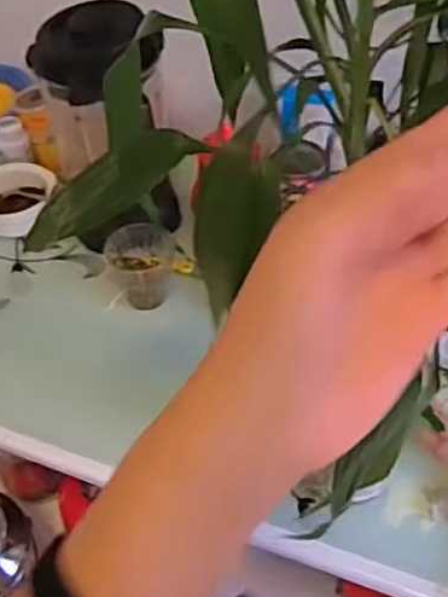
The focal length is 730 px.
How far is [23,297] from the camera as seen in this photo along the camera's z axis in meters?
0.899

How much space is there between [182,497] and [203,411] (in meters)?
0.035

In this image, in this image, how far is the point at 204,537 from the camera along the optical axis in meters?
0.279

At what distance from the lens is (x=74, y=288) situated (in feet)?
2.966

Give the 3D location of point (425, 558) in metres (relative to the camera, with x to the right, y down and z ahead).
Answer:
(0.184, 0.238, 0.662)

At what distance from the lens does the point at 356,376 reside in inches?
11.09

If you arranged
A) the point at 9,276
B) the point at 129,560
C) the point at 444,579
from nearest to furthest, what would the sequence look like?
the point at 129,560
the point at 444,579
the point at 9,276

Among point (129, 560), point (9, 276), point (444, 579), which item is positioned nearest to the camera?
point (129, 560)

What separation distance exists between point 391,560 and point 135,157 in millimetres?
449

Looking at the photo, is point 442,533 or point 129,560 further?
point 442,533

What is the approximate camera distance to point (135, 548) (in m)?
0.276

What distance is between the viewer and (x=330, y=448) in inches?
11.07

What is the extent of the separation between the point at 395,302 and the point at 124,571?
149mm

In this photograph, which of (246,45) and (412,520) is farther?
(412,520)

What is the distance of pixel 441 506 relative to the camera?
68.9 cm

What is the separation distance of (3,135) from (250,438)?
85.9 cm

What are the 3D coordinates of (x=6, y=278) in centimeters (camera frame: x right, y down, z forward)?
(-27.8, -2.5, 92.4)

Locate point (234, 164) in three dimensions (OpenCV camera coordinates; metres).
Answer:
(0.004, -0.057, 0.315)

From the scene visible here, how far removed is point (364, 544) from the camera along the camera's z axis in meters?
0.672

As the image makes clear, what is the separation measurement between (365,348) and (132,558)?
0.398 feet

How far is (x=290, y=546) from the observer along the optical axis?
26.54 inches

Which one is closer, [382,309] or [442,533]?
[382,309]
